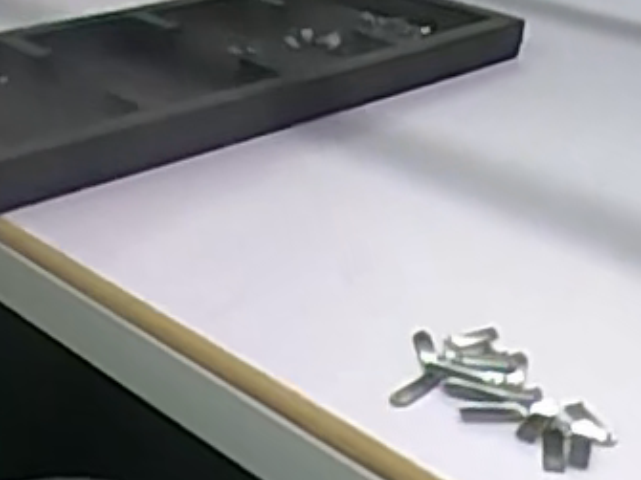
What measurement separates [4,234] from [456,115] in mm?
371

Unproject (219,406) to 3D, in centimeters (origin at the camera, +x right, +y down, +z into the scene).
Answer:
(-4.8, 7.9, 52.4)

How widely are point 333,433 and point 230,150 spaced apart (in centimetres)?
27.6

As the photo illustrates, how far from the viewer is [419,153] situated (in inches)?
28.84

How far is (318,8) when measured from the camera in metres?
0.945

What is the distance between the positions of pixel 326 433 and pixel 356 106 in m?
0.357

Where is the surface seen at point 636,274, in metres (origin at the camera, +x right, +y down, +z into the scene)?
(0.166, 0.018, 0.589)

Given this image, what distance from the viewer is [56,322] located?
24.12 inches

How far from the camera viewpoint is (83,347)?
598 millimetres

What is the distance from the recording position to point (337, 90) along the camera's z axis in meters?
0.773

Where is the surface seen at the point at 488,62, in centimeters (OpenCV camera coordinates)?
(13.0, -13.8, 86.5)

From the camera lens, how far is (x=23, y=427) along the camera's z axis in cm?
128.2

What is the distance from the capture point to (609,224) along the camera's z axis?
62.7 centimetres

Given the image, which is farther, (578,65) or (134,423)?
(134,423)

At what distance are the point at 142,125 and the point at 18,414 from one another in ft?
2.362

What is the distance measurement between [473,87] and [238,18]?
199 millimetres

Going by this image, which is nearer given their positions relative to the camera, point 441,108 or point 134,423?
point 441,108

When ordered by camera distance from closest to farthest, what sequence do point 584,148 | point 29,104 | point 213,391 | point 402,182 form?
point 213,391, point 402,182, point 29,104, point 584,148

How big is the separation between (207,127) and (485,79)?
269 mm

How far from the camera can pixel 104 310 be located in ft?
1.866

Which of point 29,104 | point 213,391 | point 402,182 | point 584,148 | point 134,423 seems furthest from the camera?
point 134,423

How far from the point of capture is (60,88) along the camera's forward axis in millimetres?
785

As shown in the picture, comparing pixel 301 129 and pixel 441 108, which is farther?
pixel 441 108
